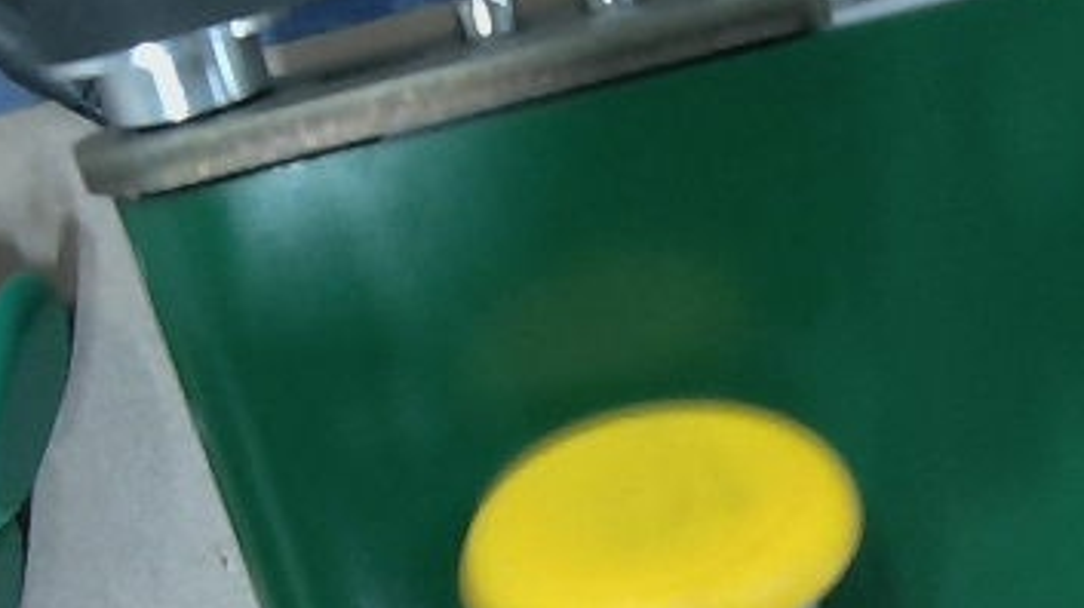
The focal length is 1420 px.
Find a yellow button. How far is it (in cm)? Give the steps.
Pixel: (664, 535)
Endpoints: (468, 540), (858, 540)
Size in pixels = 858 - 468 = 390 px
True size ≈ 4.1 cm
Depth = focal length * true size / size in pixels = 1420 * 4.1 / 390 = 14.9 cm
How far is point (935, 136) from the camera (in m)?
0.155
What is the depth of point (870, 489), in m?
0.169
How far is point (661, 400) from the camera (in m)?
0.162
